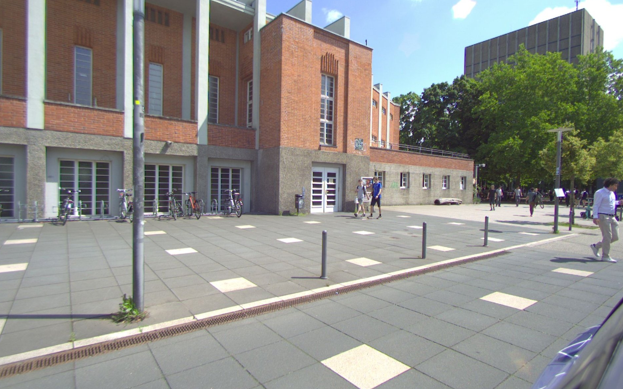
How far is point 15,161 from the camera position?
1136cm

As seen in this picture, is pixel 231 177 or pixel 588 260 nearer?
pixel 588 260

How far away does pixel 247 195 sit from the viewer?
16.9 meters

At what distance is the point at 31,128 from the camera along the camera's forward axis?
36.8 ft

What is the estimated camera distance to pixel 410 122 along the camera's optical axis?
1821 inches

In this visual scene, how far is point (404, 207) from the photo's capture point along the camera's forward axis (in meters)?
22.6

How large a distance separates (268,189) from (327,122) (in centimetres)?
472

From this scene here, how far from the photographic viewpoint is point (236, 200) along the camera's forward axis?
14054mm

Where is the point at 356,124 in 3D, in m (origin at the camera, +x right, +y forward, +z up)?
(2.46, 17.98, 3.72)

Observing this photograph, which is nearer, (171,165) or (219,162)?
(171,165)

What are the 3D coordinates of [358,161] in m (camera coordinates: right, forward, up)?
(2.56, 18.14, 1.74)

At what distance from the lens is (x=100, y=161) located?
13.3 metres

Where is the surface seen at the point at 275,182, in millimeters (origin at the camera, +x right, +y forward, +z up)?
(-1670, 15309, 554)

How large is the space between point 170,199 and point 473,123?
4332 cm

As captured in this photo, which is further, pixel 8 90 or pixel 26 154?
pixel 8 90

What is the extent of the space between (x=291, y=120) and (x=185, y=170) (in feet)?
17.9

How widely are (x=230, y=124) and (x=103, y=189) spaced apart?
7367 mm

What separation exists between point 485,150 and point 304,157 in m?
30.5

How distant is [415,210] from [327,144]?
285 inches

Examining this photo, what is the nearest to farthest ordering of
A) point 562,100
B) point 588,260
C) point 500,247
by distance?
point 588,260, point 500,247, point 562,100

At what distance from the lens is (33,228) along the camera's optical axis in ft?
31.2

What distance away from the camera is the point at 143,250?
726 cm

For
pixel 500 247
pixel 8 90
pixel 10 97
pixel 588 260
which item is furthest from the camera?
pixel 8 90
